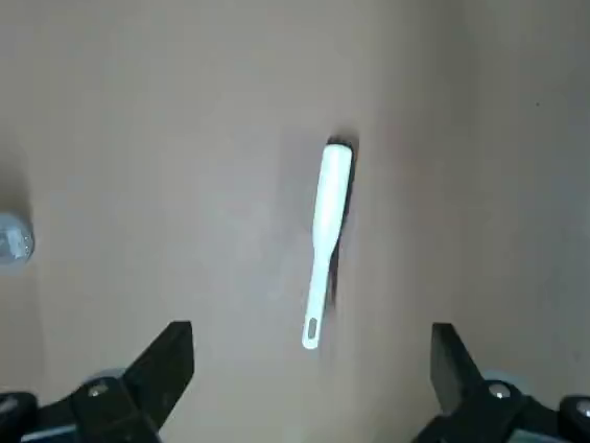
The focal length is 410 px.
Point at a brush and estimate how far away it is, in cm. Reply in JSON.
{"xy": [326, 224], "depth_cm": 55.8}
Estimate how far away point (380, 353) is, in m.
0.63
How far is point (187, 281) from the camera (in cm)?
62.2
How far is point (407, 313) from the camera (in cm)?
62.1
